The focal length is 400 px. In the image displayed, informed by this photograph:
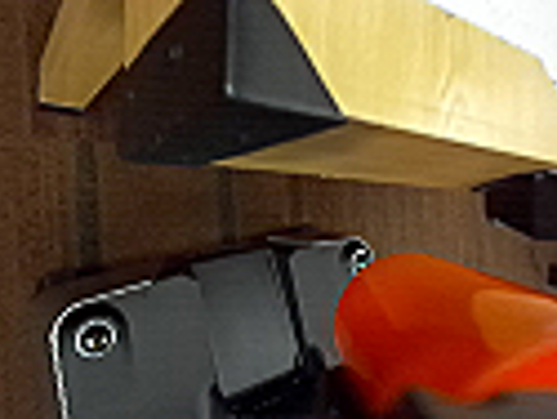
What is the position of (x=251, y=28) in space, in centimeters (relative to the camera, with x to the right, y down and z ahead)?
(-1.0, -6.6, 14.7)

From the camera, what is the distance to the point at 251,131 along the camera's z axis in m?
0.170

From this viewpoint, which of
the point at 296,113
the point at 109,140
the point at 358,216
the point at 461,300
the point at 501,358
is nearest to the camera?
the point at 501,358

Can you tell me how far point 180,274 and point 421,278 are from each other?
1.877 ft

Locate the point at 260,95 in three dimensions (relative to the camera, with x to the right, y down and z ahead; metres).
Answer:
(-0.006, -0.041, 0.144)

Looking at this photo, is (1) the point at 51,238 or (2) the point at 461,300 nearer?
(2) the point at 461,300

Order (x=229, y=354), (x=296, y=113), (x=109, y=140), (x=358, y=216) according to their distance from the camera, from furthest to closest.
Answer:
1. (x=358, y=216)
2. (x=109, y=140)
3. (x=229, y=354)
4. (x=296, y=113)

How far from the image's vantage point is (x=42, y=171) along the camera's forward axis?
2.608 feet

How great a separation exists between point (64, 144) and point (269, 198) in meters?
0.496

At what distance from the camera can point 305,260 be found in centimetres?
79.9

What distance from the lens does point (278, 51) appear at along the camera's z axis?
6.07 inches

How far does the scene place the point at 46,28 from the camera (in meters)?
0.804

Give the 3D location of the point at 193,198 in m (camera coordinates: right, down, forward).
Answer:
(-0.201, -0.027, 0.962)

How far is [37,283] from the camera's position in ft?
2.575

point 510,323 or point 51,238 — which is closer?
point 510,323

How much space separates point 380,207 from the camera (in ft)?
4.335

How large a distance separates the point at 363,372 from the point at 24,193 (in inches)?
32.67

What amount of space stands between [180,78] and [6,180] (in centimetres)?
76.0

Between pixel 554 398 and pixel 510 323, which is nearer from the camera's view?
pixel 554 398

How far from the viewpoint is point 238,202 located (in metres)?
1.029

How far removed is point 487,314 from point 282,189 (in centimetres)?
99.0

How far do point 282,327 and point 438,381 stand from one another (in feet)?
2.300

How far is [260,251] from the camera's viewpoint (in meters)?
0.804
